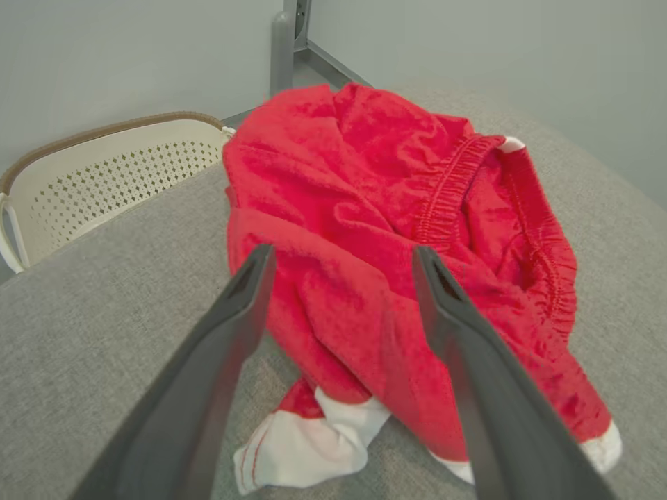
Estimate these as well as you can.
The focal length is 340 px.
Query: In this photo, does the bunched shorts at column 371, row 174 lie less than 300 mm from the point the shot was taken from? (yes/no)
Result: Yes.
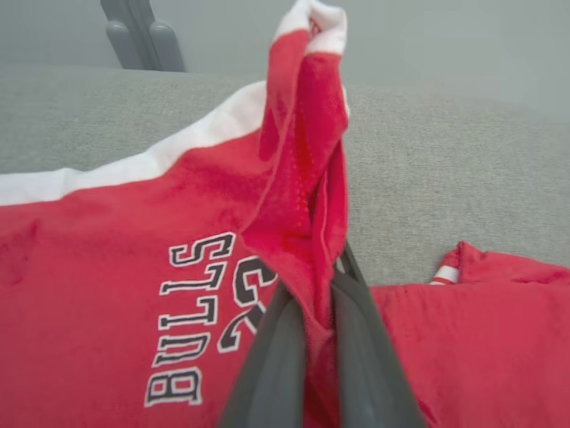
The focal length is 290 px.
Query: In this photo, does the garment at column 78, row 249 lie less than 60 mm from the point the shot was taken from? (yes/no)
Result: No.
